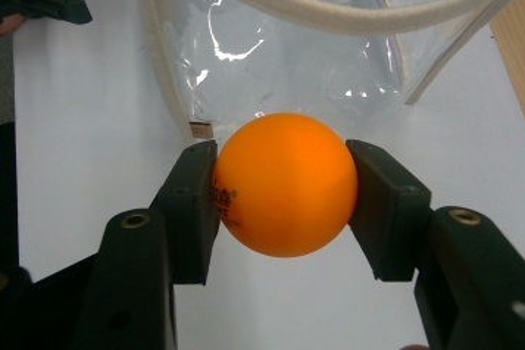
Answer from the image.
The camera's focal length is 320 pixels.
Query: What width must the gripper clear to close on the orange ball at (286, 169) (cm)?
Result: 4.1 cm.
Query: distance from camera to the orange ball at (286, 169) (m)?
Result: 0.085 m.
